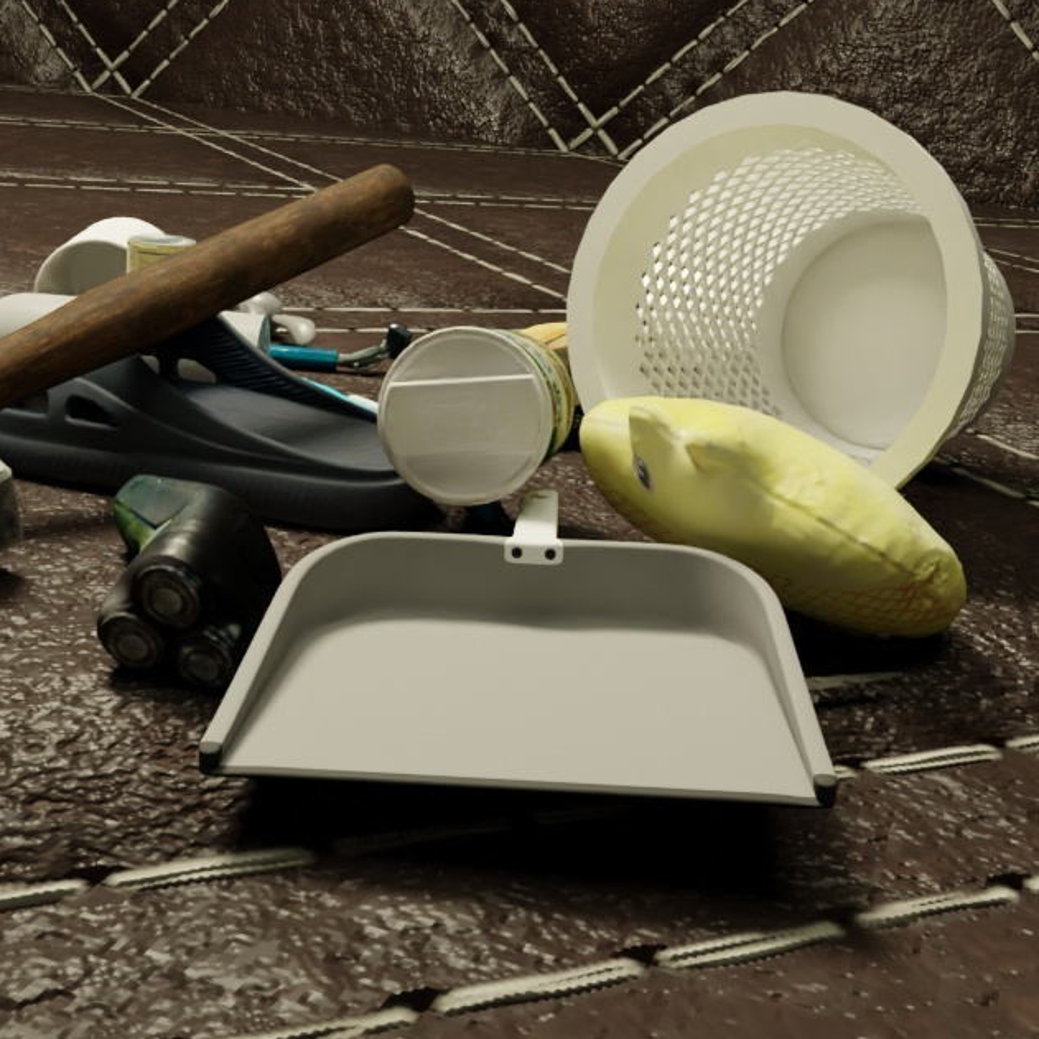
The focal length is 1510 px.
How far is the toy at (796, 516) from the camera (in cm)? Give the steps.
Endpoints: (587, 412), (961, 609)
Actual span ≈ 16.6 cm
Apparent span = sqrt((961 - 587)^2 + (609 - 412)^2) = 423 px
Distance from the camera = focal length * actual span / apparent span = 1510 * 16.6 / 423 = 59.3 cm
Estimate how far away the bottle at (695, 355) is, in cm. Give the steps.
Endpoints: (641, 350), (754, 363)
Actual span ≈ 7.4 cm
Apparent span = sqrt((754 - 641)^2 + (363 - 350)^2) = 114 px
Distance from the camera = focal length * actual span / apparent span = 1510 * 7.4 / 114 = 98.0 cm
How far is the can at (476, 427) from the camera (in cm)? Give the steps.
Endpoints: (376, 417), (574, 416)
Actual span ≈ 8.1 cm
Apparent span = sqrt((574 - 376)^2 + (417 - 416)^2) = 198 px
Distance from the camera = focal length * actual span / apparent span = 1510 * 8.1 / 198 = 61.8 cm
